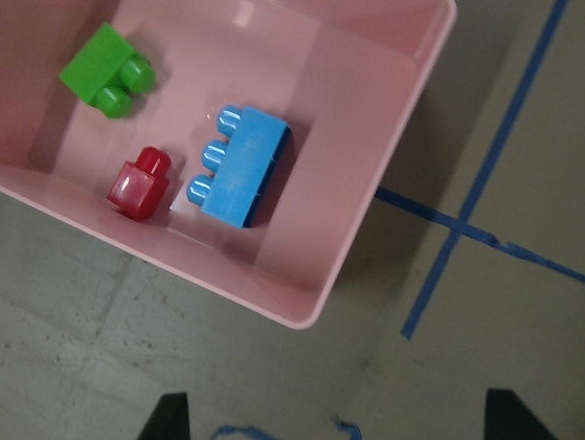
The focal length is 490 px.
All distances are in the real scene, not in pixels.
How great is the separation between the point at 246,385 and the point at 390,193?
210 mm

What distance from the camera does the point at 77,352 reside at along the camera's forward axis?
0.451 metres

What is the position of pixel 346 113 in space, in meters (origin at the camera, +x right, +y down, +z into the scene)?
(0.047, -0.091, 0.418)

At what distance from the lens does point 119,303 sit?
0.447 meters

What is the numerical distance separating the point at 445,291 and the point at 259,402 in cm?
18.8

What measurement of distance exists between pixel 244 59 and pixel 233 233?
0.154 m

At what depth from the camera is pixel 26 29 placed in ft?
1.326

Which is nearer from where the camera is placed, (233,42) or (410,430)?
(410,430)

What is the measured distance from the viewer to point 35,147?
459 mm

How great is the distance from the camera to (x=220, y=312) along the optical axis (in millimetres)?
433

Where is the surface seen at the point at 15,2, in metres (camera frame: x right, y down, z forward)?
(-0.217, -0.170, 0.384)

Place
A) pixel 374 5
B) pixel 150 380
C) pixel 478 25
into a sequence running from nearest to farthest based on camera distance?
pixel 374 5, pixel 478 25, pixel 150 380

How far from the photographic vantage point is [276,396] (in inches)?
16.70

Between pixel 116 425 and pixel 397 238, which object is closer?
pixel 397 238

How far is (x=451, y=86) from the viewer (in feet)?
1.342

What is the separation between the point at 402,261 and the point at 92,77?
306 mm

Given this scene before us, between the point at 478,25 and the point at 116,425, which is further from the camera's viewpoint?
the point at 116,425

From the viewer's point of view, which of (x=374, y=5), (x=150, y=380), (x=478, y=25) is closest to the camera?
(x=374, y=5)

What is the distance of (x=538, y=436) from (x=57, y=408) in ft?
1.493

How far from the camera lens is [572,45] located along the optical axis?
0.396 metres

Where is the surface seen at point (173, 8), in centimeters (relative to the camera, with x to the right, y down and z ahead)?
(-10.8, -19.0, 44.3)

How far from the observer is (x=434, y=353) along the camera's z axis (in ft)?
1.332

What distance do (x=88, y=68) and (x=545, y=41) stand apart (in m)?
0.383
